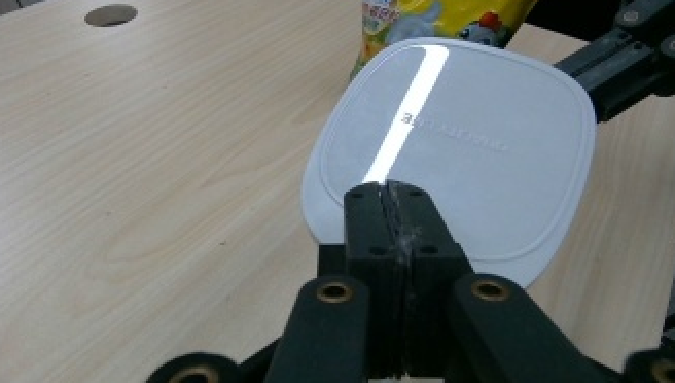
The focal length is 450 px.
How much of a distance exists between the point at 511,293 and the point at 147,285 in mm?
211

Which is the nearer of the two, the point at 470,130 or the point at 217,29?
the point at 470,130

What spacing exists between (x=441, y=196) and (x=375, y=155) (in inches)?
1.02

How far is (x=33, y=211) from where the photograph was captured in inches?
10.60

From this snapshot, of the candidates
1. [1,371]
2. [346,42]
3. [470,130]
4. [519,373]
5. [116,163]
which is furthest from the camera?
[346,42]

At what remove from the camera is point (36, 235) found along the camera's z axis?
10.09 inches

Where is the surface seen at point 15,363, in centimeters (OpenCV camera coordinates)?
(-14.6, 7.8, 20.6)

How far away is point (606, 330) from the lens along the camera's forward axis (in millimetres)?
225

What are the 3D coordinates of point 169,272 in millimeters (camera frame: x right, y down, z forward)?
(-90, 44, 242)

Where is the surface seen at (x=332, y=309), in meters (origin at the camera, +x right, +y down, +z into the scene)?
(-0.001, 0.018, 0.068)

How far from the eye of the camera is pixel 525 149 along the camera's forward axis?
123 millimetres

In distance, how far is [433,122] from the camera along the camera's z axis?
139 mm

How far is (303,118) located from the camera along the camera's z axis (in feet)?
1.114

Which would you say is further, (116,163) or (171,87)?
(171,87)

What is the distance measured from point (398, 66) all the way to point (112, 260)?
18.8 cm

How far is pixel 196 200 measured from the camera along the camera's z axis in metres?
0.278

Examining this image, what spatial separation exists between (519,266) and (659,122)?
344 mm

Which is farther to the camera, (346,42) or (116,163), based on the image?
(346,42)

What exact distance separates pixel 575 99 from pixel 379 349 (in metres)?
0.097

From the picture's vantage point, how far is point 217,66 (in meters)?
0.386

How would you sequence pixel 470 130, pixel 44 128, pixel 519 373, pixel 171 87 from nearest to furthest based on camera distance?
pixel 519 373
pixel 470 130
pixel 44 128
pixel 171 87

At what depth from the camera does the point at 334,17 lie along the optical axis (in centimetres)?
45.5

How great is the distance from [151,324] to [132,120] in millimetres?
173
